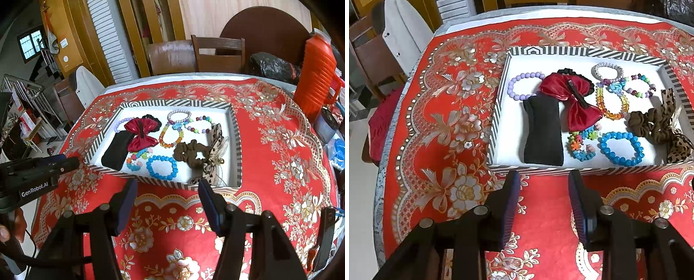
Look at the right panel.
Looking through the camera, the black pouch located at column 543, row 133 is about 238 mm away.
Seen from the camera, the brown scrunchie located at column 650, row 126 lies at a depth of 231 mm.
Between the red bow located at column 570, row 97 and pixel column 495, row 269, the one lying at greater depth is the red bow located at column 570, row 97.
